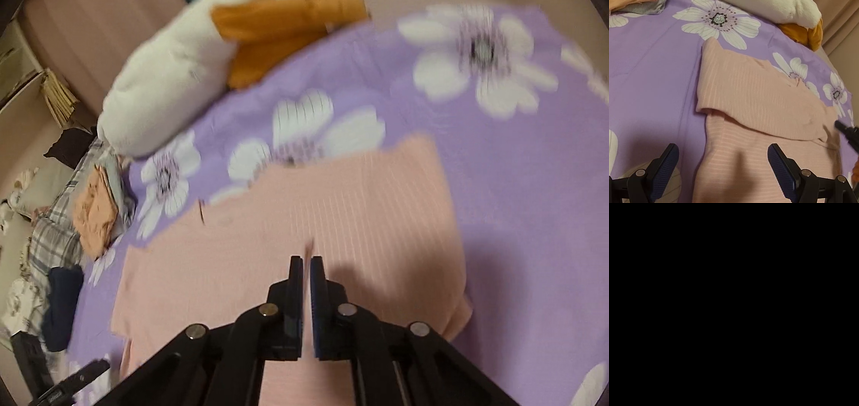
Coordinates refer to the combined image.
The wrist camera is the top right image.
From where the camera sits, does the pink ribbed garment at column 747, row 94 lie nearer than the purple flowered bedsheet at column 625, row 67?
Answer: no
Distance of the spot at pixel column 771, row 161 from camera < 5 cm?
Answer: no
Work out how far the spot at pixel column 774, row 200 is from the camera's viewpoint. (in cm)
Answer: 13.8 cm
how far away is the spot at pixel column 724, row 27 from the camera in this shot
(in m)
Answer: 0.336 m
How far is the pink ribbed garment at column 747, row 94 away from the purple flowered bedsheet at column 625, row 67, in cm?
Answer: 19.3 cm
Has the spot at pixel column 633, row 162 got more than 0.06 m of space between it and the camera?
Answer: yes
